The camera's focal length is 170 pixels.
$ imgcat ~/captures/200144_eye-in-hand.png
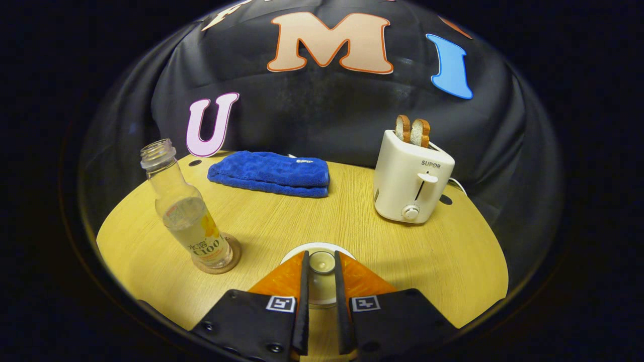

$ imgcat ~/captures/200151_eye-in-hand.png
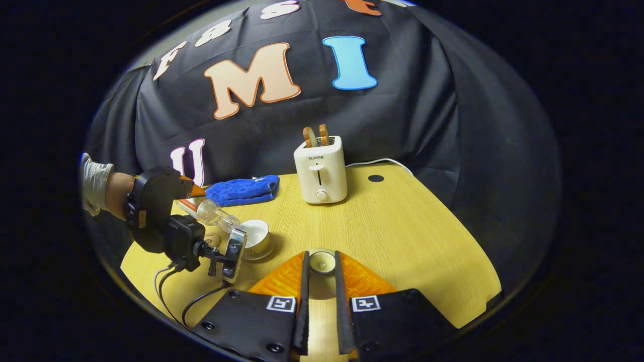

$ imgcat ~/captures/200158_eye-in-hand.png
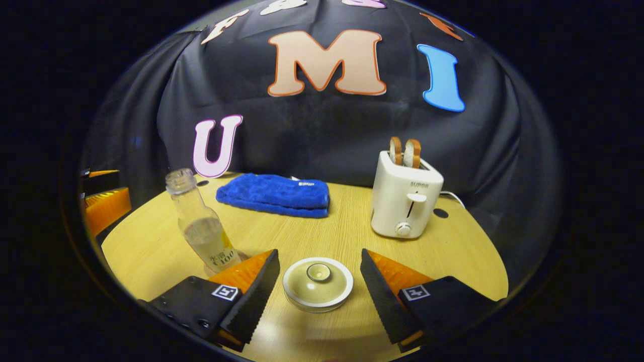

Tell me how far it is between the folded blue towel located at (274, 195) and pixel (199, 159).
47.8 cm
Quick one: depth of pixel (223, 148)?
57.8 cm
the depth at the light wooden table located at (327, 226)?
37.5 cm
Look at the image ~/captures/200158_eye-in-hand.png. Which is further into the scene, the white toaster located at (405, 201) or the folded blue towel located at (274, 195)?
the folded blue towel
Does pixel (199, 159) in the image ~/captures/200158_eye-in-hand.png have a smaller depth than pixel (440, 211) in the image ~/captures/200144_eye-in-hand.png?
no
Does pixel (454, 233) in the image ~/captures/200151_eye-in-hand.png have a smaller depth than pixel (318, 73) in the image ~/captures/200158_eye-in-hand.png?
yes
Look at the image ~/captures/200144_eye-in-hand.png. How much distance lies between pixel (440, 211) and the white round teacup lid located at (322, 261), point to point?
37.9 cm
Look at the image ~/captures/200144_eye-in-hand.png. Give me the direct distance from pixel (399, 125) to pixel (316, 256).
35.4 cm
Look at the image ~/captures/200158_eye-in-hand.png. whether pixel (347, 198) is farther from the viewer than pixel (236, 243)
yes
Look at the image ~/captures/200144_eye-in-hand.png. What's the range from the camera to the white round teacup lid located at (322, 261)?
13.2 cm
